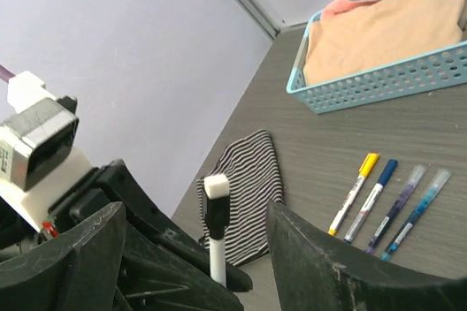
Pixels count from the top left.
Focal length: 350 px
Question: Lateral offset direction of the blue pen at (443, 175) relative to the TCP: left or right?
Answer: Right

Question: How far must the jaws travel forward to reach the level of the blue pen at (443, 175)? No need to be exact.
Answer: 19 cm

